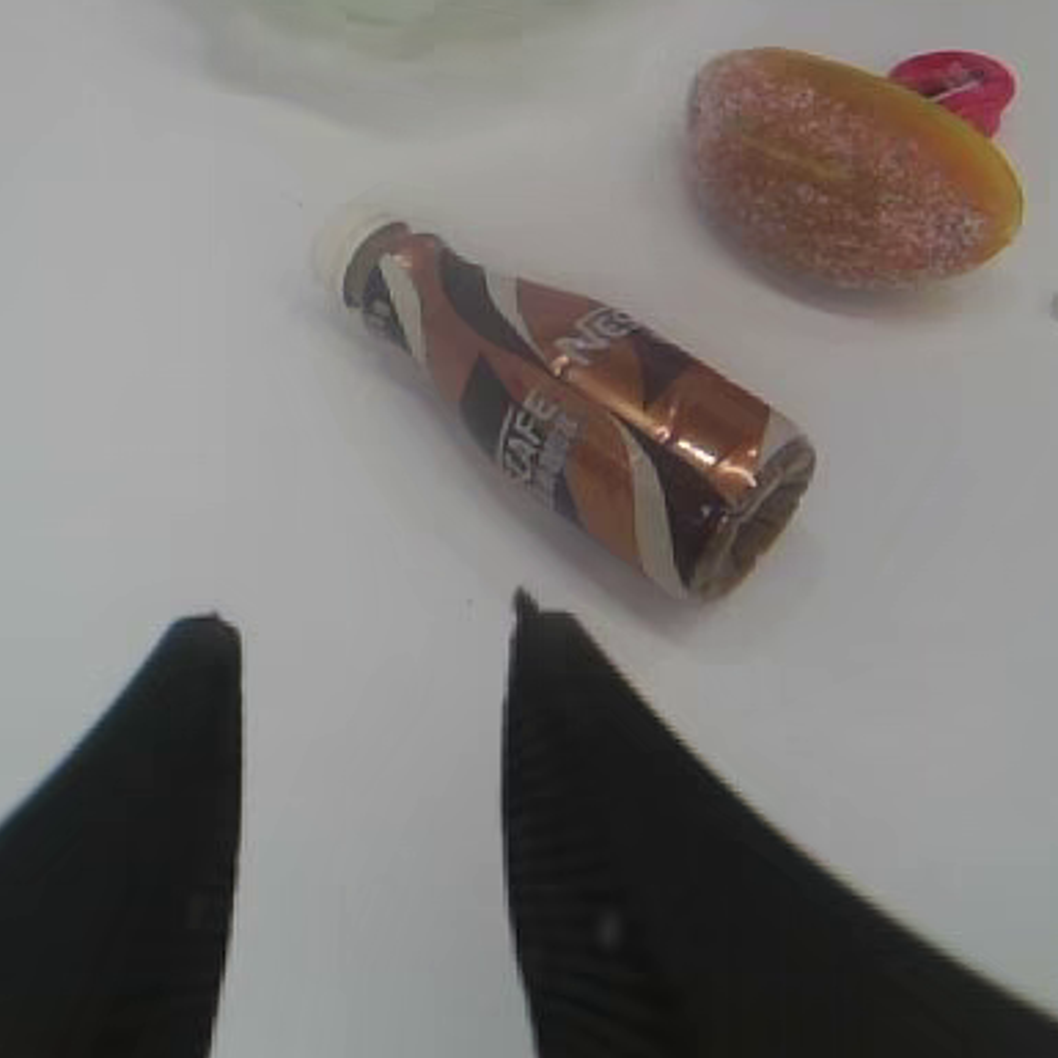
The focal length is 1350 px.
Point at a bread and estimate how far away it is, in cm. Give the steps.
Pixel: (847, 160)
Endpoints: (685, 134), (1017, 232)
Apparent size = √((1017 - 685)² + (232 - 134)²) = 346 px
Real size ≈ 10.9 cm
Distance from the camera = focal length · real size / apparent size = 1350 · 10.9 / 346 = 42.5 cm
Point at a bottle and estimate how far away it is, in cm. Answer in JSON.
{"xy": [581, 405], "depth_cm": 36.5}
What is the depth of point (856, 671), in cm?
37.4
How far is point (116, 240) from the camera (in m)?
0.48
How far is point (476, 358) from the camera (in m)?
0.39
